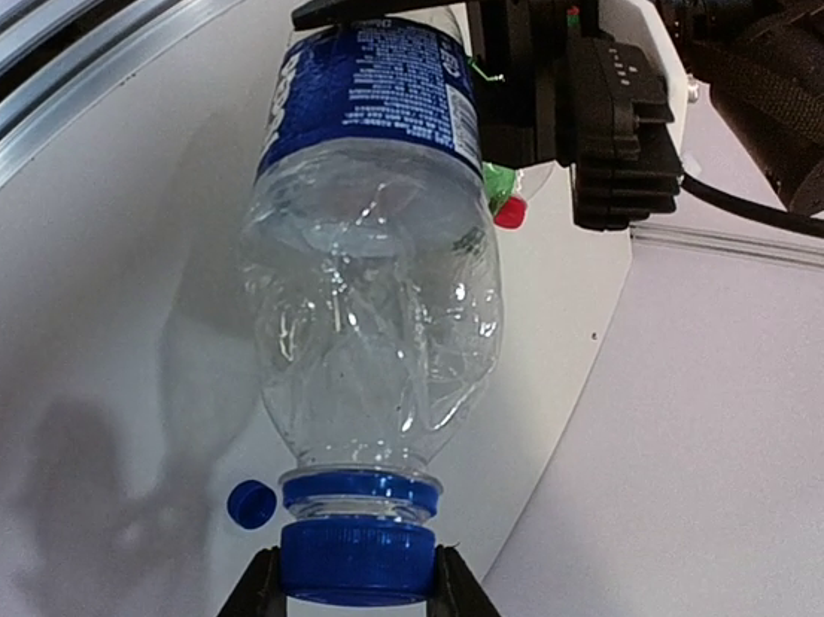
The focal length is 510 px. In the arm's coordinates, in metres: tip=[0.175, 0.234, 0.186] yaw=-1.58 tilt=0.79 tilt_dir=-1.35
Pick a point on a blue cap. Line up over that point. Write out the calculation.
Blue cap: pixel (338, 559)
Spot straight below the gripper: (355, 573)
Error right in the picture ≈ -0.009 m
Error up in the picture ≈ 0.014 m
Picture right, in the arm's axes = (cos(yaw), sin(yaw)) = (cos(-1.58), sin(-1.58)) = (-0.009, -1.000)
Picture up, in the arm's axes = (-sin(yaw), cos(yaw)) = (1.000, -0.009)
Move = error right * picture right + error up * picture up = -0.009 * (-0.009, -1.000) + 0.014 * (1.000, -0.009) = (0.014, 0.009) m
Target = tip + move = (0.175, 0.234) + (0.014, 0.009) = (0.189, 0.243) m
Distance to move = sqrt(0.014^2 + 0.009^2) = 0.017 m
Lined up before moving (within 0.02 m)? 0.017 < 0.02, so yes
